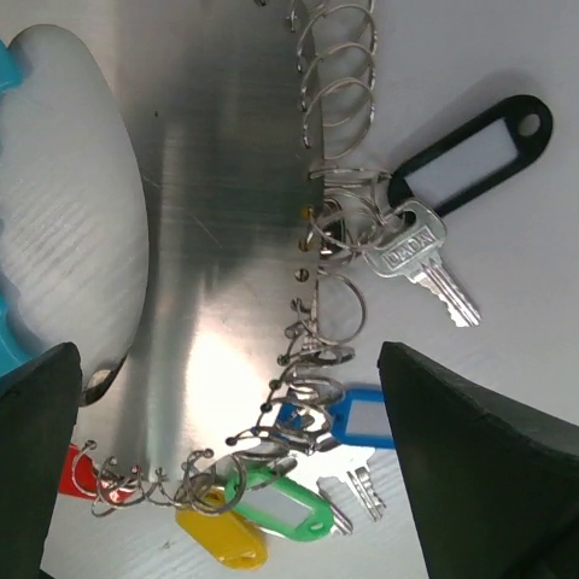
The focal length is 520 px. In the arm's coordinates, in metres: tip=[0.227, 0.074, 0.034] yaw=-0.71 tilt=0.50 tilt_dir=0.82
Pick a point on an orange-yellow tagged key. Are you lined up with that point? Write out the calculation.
Orange-yellow tagged key: at (223, 533)
Spot straight below the gripper: (228, 324)
Gap right in the image ≈ -0.003 m
Gap up in the image ≈ -0.095 m
Image right, in the arm's axes = (cos(yaw), sin(yaw)) = (cos(-0.71), sin(-0.71)) = (0.758, -0.652)
Image up, in the arm's axes = (-sin(yaw), cos(yaw)) = (0.652, 0.758)
Move = gap right · image right + gap up · image up = -0.003 · (0.758, -0.652) + (-0.095) · (0.652, 0.758) = (-0.064, -0.070) m
Target = tip + move = (0.227, 0.074) + (-0.064, -0.070) = (0.163, 0.004) m
Length of the move = √((-0.064)² + (-0.070)²) = 0.095 m
Lined up (within 0.02 m)? 0.095 ≥ 0.02, so no
